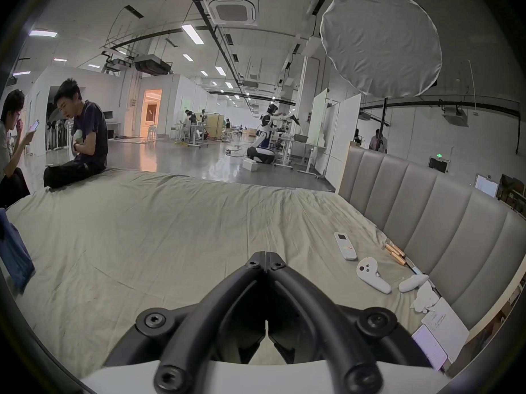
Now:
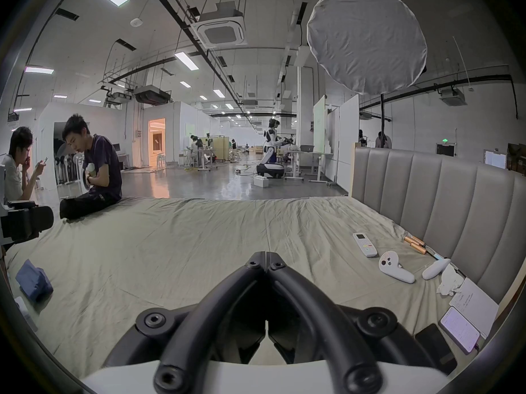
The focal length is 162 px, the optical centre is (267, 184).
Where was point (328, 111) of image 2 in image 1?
[328, 105]
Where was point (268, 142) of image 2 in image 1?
[263, 126]
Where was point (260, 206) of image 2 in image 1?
[244, 190]
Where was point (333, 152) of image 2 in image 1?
[326, 146]
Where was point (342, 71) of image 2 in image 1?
[350, 68]
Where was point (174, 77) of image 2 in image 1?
[177, 49]
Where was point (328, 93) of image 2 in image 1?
[331, 87]
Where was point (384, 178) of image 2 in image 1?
[374, 181]
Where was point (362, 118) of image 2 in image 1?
[361, 117]
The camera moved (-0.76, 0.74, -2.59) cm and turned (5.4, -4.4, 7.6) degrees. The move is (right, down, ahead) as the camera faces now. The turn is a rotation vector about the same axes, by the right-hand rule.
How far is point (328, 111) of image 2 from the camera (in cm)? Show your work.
Match in image 1: (328, 105)
Lens distortion: too large to triangulate
Depth by eye ≈ 380.0 cm
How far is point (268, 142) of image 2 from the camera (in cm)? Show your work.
Match in image 1: (263, 126)
Lens distortion: small
Without the rotation = (263, 126) rotated by (-5.4, 4.4, -7.6) degrees = (269, 143)
Shift in x = 269 - 268 = 1 px, too small to triangulate
Depth by eye ≈ 404.1 cm
